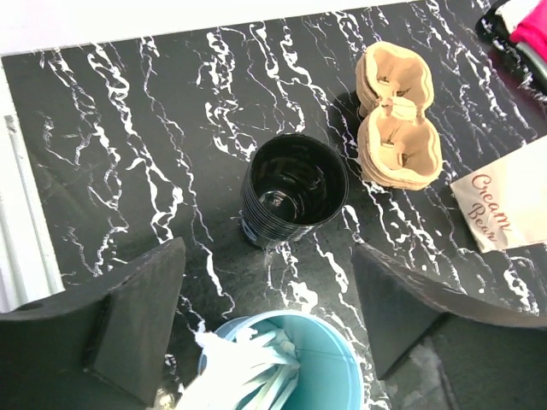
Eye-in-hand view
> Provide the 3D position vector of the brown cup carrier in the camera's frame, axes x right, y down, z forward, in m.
[0.173, -0.095, 0.468]
